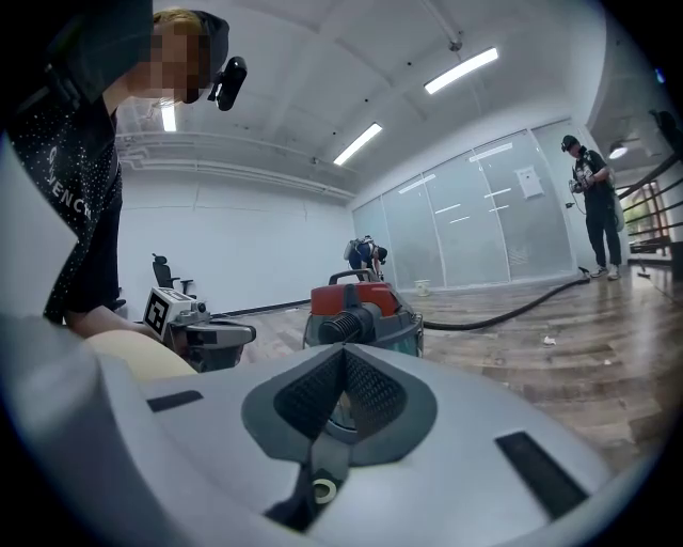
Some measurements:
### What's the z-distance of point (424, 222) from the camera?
9.9 feet

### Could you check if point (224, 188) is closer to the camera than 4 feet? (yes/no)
no

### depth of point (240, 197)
9.9 feet

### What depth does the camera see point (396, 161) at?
10.9 feet

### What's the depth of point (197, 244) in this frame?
8.1 feet

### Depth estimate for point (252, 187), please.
10.5 feet

